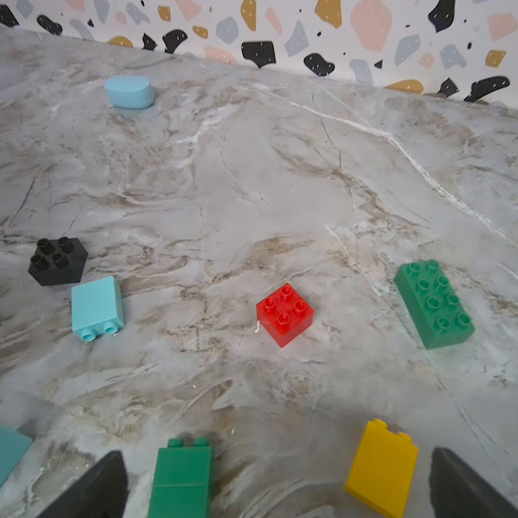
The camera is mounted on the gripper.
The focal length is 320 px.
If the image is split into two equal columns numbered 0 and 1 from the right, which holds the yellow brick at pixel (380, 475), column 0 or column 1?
column 0
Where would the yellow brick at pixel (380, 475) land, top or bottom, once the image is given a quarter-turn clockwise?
bottom
